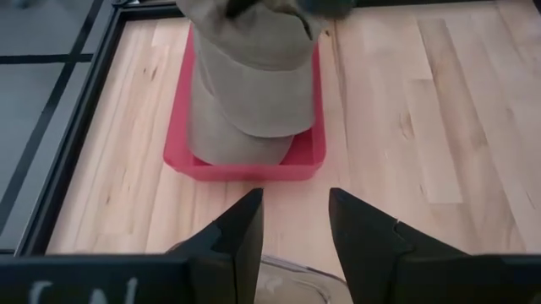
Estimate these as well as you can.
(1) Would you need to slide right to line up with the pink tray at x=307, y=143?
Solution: yes
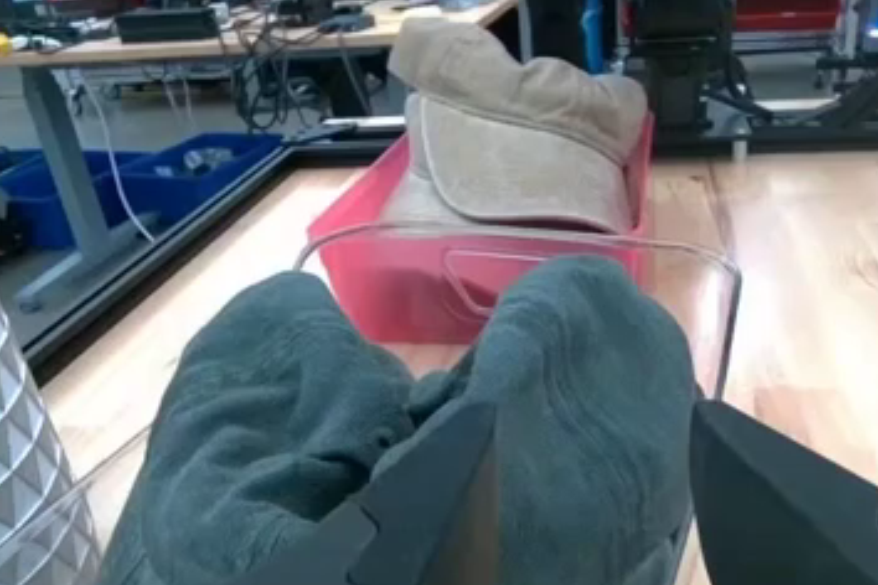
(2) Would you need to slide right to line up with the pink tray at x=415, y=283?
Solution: no
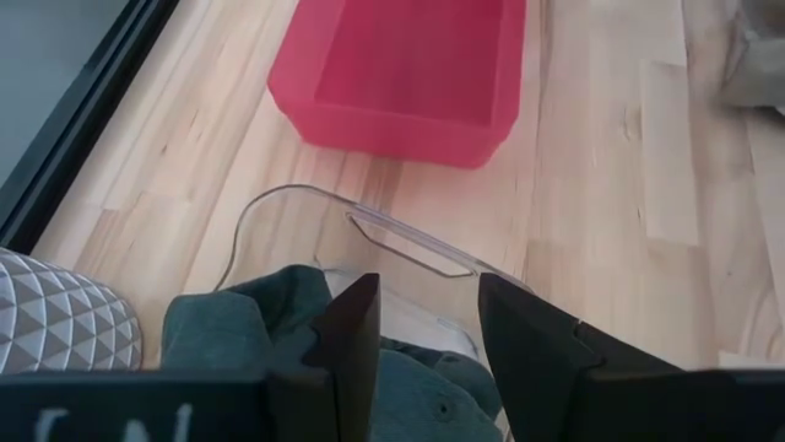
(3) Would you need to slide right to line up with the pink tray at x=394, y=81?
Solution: no
